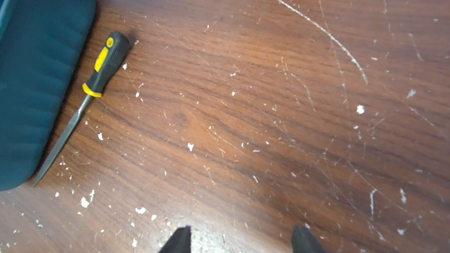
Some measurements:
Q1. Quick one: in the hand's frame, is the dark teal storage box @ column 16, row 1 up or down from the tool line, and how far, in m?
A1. Up by 0.098 m

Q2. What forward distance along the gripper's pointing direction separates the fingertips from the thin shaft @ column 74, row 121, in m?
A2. About 0.126 m

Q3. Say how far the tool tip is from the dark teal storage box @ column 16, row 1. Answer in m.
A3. About 0.232 m

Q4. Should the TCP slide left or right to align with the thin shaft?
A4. Left

